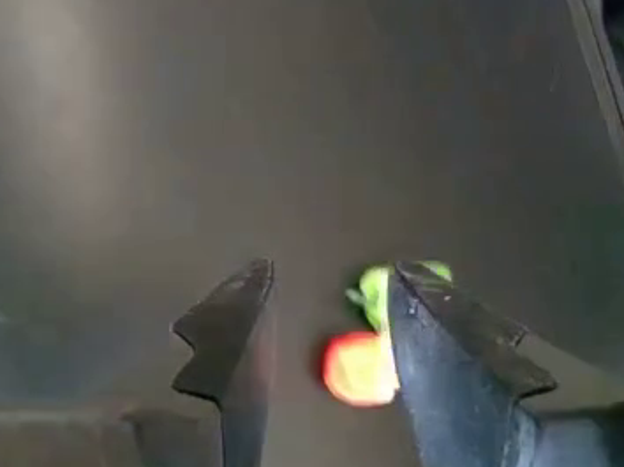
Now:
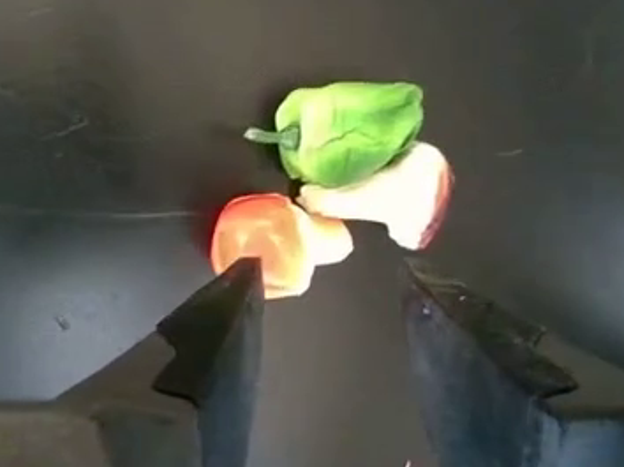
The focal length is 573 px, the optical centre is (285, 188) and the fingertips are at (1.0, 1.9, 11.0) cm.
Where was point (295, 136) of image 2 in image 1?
[374, 295]
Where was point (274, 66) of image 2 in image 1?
[354, 255]
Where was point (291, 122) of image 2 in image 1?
[370, 285]
